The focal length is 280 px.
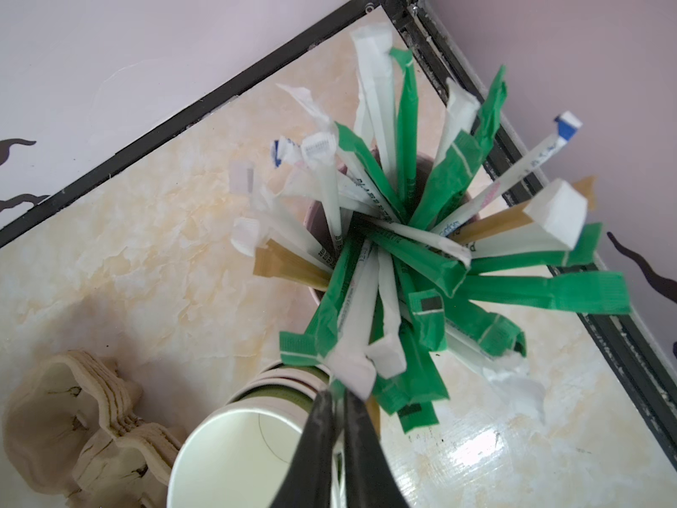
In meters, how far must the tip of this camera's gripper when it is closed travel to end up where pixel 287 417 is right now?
0.061

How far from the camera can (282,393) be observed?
0.535 feet

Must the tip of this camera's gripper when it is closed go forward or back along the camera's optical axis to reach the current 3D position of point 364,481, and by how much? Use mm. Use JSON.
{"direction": "back", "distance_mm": 35}

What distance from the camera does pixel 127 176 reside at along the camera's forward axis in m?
0.354

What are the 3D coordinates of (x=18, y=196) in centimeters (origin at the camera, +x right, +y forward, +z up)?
(-42.3, 36.7, 7.1)

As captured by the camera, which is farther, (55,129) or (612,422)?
(55,129)

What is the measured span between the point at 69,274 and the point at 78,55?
237 millimetres

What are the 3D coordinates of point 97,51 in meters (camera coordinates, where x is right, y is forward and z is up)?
(-0.248, 0.281, 0.196)

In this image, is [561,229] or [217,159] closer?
[561,229]

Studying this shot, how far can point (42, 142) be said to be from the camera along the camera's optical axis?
32.9cm

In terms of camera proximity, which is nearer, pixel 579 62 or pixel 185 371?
pixel 579 62

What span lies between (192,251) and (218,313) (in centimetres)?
7.6

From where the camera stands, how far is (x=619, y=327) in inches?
12.33

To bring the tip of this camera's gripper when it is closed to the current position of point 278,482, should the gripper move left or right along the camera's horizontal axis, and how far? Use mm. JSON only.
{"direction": "left", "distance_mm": 41}

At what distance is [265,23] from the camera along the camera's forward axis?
0.337 metres

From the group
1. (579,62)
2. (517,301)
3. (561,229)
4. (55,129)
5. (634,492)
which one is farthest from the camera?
(55,129)

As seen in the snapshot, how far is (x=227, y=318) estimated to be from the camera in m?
0.327

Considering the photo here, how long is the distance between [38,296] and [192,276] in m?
0.208

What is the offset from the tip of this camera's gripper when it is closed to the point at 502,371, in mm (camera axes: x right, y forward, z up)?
(58, 4, 9)

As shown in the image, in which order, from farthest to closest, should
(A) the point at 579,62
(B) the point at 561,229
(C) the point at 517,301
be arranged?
(A) the point at 579,62
(C) the point at 517,301
(B) the point at 561,229

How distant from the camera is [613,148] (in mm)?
252

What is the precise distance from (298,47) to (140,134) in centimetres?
24.0

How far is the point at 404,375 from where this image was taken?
10.6cm

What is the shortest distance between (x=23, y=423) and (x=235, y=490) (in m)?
0.268

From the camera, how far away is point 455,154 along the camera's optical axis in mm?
104

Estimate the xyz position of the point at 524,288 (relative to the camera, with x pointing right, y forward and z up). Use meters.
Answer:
(0.078, 0.122, -0.013)

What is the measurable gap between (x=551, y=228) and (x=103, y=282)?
44.0cm
